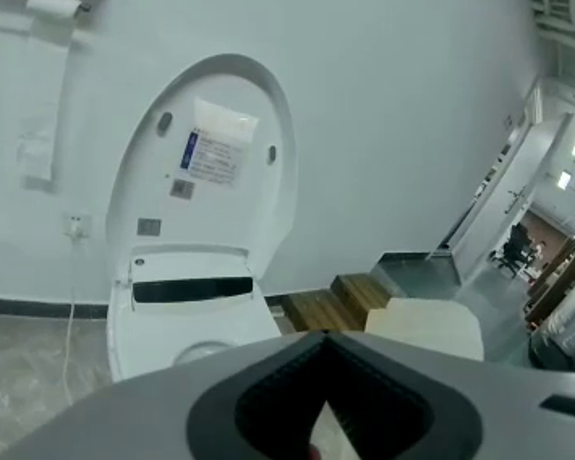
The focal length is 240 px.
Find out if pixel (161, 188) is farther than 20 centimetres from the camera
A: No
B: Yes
B: Yes

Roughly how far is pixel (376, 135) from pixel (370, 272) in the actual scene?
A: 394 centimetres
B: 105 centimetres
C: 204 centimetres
B: 105 centimetres

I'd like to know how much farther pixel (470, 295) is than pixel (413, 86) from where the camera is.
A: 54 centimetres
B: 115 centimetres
B: 115 centimetres

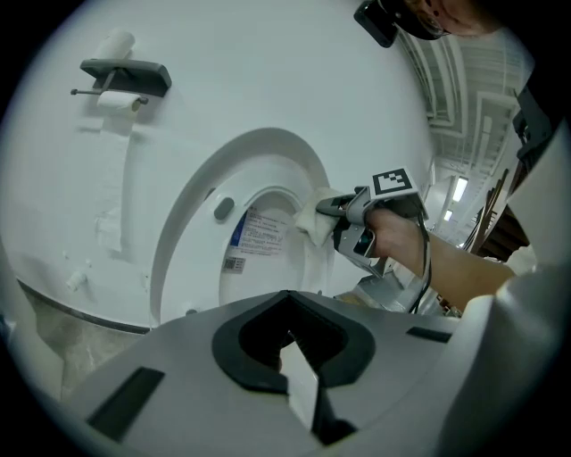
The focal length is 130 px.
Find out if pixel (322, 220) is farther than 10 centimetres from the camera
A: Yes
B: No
A: Yes

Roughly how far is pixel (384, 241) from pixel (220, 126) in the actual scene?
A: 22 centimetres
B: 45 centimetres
B: 45 centimetres

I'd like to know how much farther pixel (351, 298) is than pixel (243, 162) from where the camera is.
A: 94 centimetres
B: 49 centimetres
A: 94 centimetres

